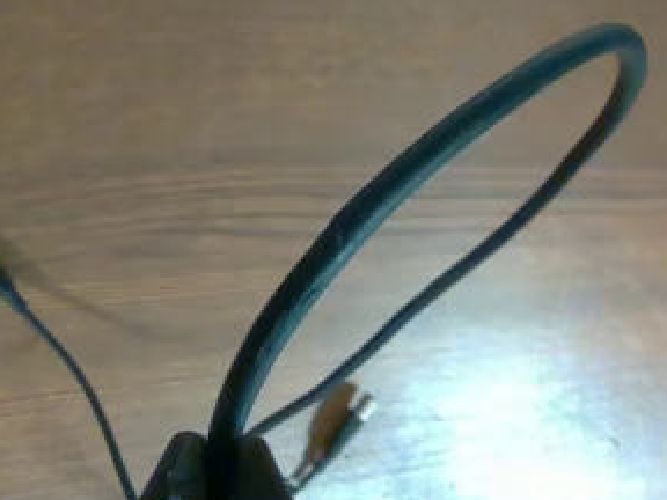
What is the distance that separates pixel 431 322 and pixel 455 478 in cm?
9.5

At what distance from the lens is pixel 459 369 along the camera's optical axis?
0.451m

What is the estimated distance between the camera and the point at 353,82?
0.400 meters

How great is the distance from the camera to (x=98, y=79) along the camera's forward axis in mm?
343

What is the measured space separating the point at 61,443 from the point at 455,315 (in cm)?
22.6

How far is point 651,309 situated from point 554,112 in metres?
0.147

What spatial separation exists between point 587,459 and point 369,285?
0.195 m

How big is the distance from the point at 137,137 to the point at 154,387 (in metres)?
0.125

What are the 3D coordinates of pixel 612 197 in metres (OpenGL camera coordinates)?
(0.169, 0.033, -0.484)

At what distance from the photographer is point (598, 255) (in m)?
0.485

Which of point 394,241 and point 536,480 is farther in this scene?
point 536,480

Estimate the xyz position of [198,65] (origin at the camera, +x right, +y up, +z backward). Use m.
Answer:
(-0.067, 0.091, -0.363)

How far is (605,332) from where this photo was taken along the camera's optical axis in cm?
49.5

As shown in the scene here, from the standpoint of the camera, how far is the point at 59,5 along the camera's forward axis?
331 mm

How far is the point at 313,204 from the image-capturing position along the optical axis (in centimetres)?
39.8

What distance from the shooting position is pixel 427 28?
41.6 centimetres

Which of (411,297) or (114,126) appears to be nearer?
(114,126)

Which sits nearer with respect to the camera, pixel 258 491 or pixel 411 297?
pixel 258 491

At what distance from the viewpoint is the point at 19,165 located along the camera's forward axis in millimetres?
332

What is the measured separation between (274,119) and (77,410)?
0.575 ft

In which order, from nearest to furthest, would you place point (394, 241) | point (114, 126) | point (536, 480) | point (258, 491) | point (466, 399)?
point (258, 491), point (114, 126), point (394, 241), point (466, 399), point (536, 480)

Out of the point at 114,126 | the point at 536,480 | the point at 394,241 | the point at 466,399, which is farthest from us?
the point at 536,480

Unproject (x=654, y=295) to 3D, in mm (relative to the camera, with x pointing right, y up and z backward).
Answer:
(201, -28, -508)
